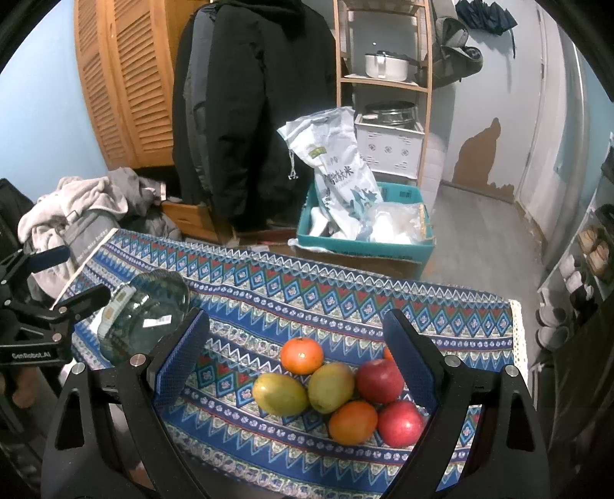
**Question:** Is there a desk in view?
**Answer:** yes

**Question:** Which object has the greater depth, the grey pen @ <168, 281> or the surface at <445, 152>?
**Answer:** can't see any grey pen

